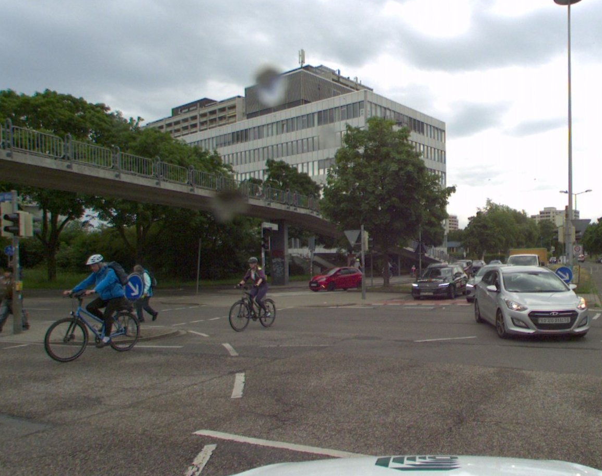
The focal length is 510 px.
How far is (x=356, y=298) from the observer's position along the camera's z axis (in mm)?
23194

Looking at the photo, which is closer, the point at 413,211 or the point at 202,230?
the point at 413,211

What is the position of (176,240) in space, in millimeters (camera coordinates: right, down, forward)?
(-9678, 333, 45069)

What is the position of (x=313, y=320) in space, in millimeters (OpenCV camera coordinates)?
(449, 2320, 14521)

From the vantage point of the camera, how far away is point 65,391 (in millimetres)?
6983

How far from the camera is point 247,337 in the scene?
37.1 feet

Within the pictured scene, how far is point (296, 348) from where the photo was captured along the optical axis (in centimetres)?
949

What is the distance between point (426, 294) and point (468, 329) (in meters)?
9.74

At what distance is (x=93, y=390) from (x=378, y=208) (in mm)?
19320

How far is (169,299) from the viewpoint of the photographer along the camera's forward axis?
1079 inches

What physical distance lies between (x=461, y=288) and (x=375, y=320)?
954cm

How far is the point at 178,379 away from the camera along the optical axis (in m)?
7.31

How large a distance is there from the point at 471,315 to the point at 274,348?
22.6ft

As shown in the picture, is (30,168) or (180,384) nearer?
(180,384)

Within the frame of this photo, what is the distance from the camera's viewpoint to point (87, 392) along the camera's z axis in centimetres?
689

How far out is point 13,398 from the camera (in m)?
6.77

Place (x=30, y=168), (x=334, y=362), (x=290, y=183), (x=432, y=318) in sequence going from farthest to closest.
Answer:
1. (x=290, y=183)
2. (x=30, y=168)
3. (x=432, y=318)
4. (x=334, y=362)

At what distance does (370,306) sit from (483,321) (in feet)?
21.2

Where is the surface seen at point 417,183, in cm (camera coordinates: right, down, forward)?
(593, -267, 2483)

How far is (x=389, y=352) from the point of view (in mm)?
8549

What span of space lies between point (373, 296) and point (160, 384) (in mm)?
18076

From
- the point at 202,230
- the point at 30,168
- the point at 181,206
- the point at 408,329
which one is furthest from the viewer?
the point at 202,230

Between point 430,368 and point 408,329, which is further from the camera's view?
point 408,329
